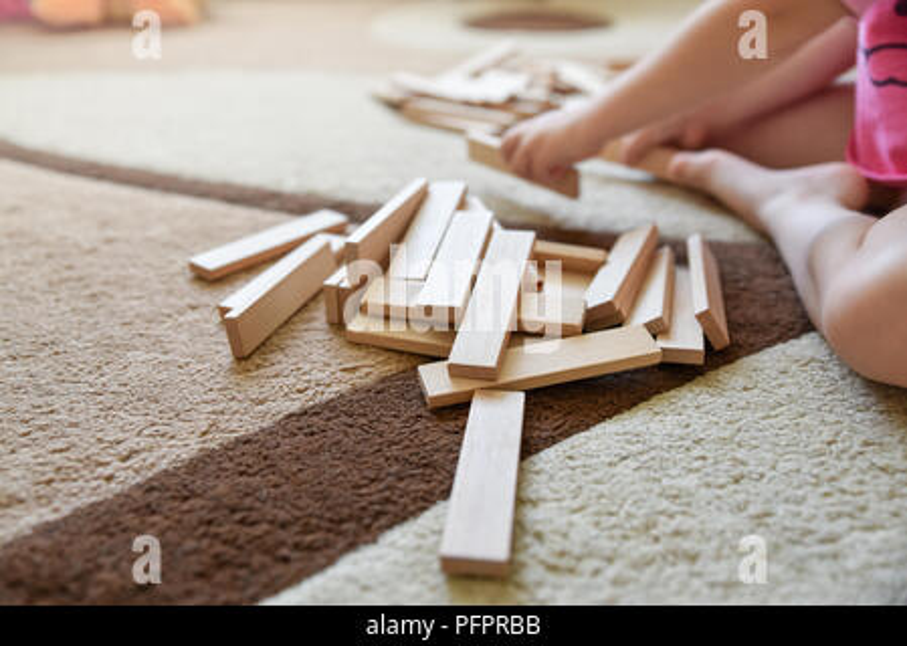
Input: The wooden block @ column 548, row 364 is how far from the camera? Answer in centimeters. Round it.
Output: Close to 32 centimeters.
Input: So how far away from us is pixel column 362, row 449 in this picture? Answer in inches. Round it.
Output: About 12 inches.
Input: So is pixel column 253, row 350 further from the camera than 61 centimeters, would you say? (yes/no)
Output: No.
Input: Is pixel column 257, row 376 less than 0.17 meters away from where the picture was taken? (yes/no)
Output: No.
